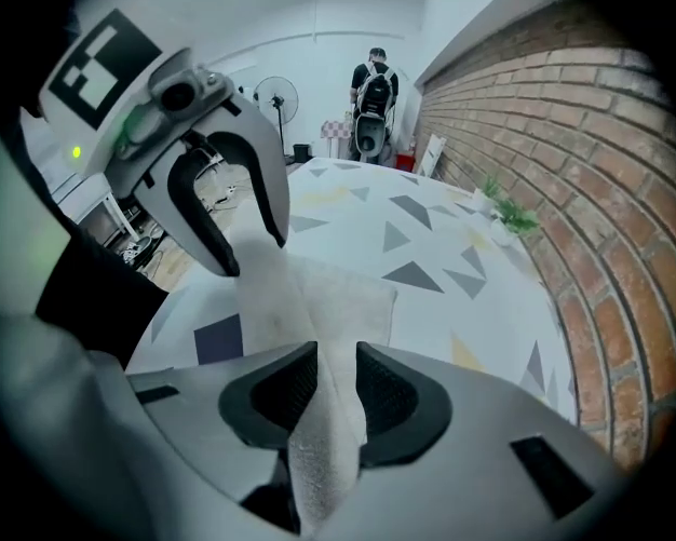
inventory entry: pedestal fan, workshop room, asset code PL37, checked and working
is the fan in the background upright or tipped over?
upright
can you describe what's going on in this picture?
a gripper is holding part of a white cloth over a patterned table, with a second gripper reaching in from the left. a brick wall with some green plants beside it runs along the right. in the back of the room there's a person with a backpack and a standing fan.
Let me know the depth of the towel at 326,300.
Around 17 cm.
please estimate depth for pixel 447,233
Estimated at 26 cm.
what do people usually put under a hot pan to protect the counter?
a trivet or heatproof mat
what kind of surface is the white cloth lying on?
it's on a pale tabletop printed with scattered triangles and other shapes.
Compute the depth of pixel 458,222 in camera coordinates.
About 29 cm from the camera.
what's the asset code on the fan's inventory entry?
it's PL37
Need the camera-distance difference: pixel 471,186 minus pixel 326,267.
Roughly 31 cm.
